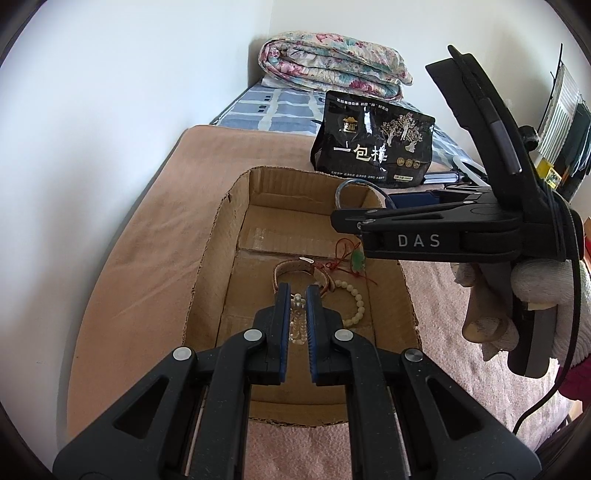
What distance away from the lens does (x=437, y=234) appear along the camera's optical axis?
3.44 inches

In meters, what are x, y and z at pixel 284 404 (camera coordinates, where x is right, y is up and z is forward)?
(-0.010, -0.144, 0.151)

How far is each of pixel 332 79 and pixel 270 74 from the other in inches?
11.25

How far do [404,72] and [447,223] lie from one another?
43.77 inches

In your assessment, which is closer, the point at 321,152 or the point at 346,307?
the point at 346,307

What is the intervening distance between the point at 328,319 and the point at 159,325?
184mm

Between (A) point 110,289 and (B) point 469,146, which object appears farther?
(B) point 469,146

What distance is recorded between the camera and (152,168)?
33.6cm

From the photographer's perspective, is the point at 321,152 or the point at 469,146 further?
the point at 469,146

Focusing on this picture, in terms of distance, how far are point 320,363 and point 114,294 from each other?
0.25 metres

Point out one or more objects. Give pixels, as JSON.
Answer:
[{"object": "pale bead strand", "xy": [299, 329]}]

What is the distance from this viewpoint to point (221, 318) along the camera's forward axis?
0.649 ft

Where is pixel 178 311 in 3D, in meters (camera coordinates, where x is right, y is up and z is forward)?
(-0.119, -0.079, 0.197)

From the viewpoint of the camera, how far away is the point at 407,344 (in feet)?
0.51

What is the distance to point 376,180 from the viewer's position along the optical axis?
39.6 cm

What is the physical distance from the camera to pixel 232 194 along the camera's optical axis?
23.9cm

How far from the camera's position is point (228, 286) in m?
0.22

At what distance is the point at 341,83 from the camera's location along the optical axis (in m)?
0.88
